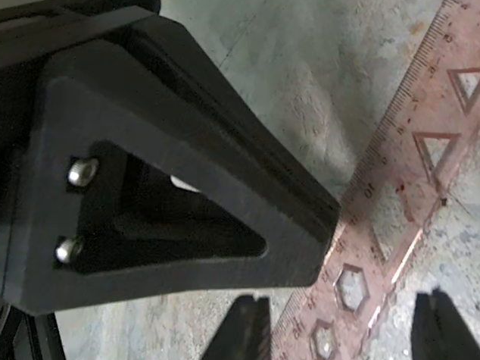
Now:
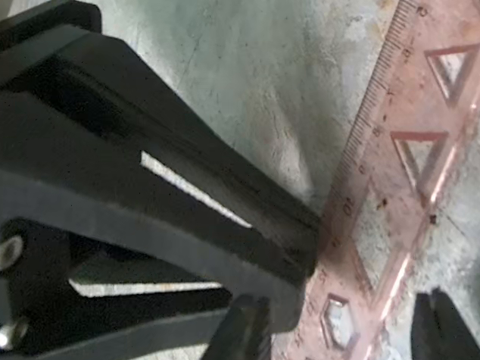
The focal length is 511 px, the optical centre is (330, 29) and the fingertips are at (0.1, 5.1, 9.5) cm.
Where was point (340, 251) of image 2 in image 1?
[358, 228]
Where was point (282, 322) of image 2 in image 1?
[305, 281]
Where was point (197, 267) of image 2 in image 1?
[242, 212]
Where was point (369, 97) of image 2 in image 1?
[396, 103]
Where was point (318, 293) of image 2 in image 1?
[334, 264]
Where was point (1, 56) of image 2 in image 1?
[89, 18]
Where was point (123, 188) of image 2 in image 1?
[194, 132]
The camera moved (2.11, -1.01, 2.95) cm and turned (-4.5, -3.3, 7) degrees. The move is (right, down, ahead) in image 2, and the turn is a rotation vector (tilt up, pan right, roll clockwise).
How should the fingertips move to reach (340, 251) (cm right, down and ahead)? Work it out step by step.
In image 1: (358, 228)
Lens distortion: small
With the camera's turn undone = (358, 228) rotated by (4.5, 3.3, -7) degrees = (408, 178)
Shift in y = 178 - 251 = -73 px
Pixels from centre = 178 - 29 = 149 px
Depth = (focal length * move down - pixels from centre * move ahead) / shift = (511 * (-1.01) - 149 * 2.95) / (-73) = (-516.11 - 439.55) / (-73) = -955.66 / (-73) = 13.1 cm
Right of the camera ~ 0.3 cm
Down from the camera ~ 5.3 cm
From the fingertips = (right, down, depth) - fingertips = (0.3, 5.3, 13.1) - (0.1, 5.1, 9.5) = (0.2, 0.2, 3.6) cm
Would closing now pinch that exact spot? no
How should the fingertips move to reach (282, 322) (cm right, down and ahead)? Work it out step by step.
In image 1: (305, 281)
Lens distortion: small
With the camera's turn undone = (305, 281) rotated by (4.5, 3.3, -7) degrees = (362, 232)
Shift in y = 232 - 322 = -90 px
Pixels from centre = 232 - 29 = 203 px
Depth = (focal length * move down - pixels from centre * move ahead) / shift = (511 * (-1.01) - 203 * 2.95) / (-90) = (-516.11 - 598.85) / (-90) = -1114.96 / (-90) = 12.4 cm
Right of the camera ~ -1.2 cm
Down from the camera ~ 6.7 cm
From the fingertips = (right, down, depth) - fingertips = (-1.2, 6.7, 12.4) - (0.1, 5.1, 9.5) = (-1.3, 1.6, 2.9) cm
Would closing now pinch that exact spot? no
